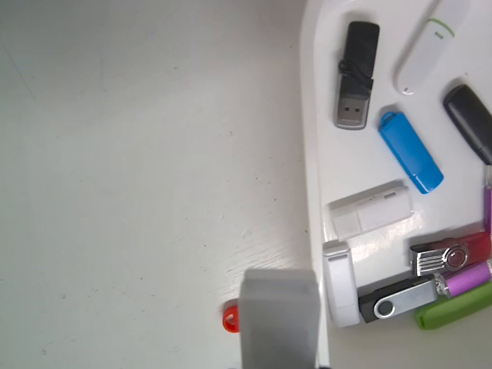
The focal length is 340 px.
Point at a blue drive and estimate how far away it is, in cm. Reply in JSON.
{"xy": [397, 132], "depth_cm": 20.4}
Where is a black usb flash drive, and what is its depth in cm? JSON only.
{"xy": [357, 61], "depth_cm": 18.9}
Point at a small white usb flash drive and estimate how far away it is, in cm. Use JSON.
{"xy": [440, 28], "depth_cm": 19.2}
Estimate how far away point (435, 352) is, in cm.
23.6
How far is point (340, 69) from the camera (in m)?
0.193
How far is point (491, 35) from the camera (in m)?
0.199
